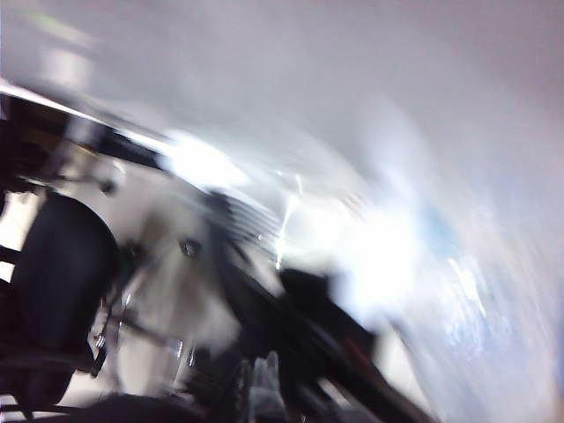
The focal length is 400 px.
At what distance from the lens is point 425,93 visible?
20.7cm

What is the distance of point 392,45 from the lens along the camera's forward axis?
8.50 inches

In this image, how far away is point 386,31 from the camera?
0.217 metres

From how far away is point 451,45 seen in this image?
203 millimetres

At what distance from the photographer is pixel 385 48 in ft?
0.712

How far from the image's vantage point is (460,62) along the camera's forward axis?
7.87 inches
